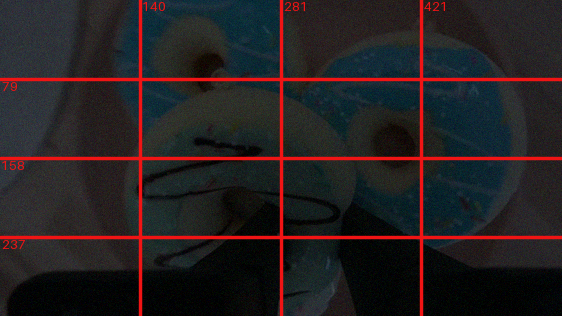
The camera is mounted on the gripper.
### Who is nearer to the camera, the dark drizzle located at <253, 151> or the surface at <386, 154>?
dark drizzle located at <253, 151>

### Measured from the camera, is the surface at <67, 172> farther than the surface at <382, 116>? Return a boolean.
true

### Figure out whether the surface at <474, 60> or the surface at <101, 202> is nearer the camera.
surface at <474, 60>

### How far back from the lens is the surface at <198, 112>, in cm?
8.5

